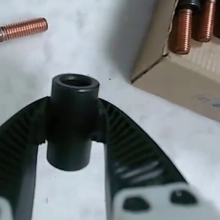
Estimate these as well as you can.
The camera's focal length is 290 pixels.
> How long is the black sleeve near 73,121 in reality?
roughly 42 mm
> Is the black sleeve near 73,121's width under 50 mm?
yes
> What's the z-distance of the black sleeve near 73,121 from the camera?
roughly 120 mm
